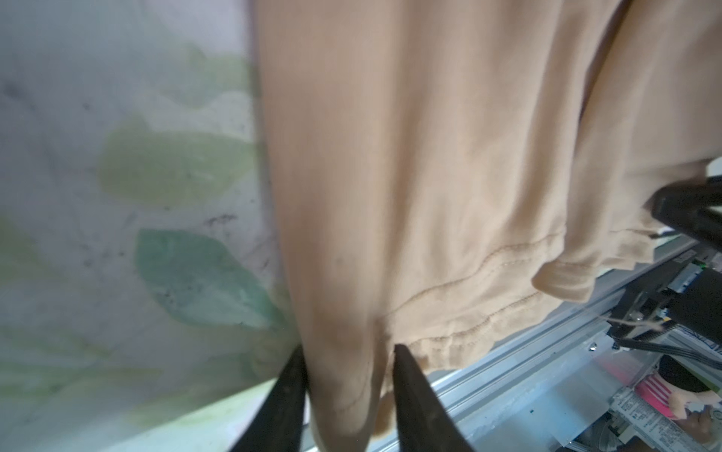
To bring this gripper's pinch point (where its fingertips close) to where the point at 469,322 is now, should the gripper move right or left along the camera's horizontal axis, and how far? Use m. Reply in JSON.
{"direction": "right", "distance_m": 0.061}

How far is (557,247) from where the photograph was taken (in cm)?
10.4

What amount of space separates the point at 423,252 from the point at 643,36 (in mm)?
95

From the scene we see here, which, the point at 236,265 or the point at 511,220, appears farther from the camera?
the point at 511,220

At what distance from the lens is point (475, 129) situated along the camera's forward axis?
7.5 centimetres

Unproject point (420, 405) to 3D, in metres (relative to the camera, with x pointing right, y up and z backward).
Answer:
(0.019, -0.048, -0.070)

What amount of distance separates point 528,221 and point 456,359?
7.8cm

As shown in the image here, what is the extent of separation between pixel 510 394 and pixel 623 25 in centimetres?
25.7

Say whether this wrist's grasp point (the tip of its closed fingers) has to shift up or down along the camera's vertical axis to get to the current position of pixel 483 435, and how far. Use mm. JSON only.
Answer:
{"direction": "down", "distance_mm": 144}

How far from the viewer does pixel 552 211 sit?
0.317ft

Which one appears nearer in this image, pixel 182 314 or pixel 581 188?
pixel 182 314

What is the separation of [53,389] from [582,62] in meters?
0.17

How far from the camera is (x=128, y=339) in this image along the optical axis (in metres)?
0.07

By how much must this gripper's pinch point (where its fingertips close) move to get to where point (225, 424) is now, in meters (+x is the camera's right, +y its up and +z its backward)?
(-0.047, -0.022, -0.001)

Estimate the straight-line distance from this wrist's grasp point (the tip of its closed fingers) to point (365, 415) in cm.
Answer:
1.7

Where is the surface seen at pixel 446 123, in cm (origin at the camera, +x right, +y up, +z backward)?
(2.6, 2.4, -6.9)

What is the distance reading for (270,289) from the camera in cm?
7.9

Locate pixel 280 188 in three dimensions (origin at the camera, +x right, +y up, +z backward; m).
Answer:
(-0.018, 0.007, -0.065)

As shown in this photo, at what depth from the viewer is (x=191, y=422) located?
3.47 inches

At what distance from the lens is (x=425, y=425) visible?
0.07 meters

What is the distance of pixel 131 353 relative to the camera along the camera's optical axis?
0.227ft

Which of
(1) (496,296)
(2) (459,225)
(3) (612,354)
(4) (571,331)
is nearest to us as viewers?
(2) (459,225)

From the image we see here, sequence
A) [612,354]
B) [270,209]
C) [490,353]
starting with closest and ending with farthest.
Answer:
[270,209] < [490,353] < [612,354]

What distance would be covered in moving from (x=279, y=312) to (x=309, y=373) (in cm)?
2.3

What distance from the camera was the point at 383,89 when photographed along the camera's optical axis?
0.201 ft

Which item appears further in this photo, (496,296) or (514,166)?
(496,296)

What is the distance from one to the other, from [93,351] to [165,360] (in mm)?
17
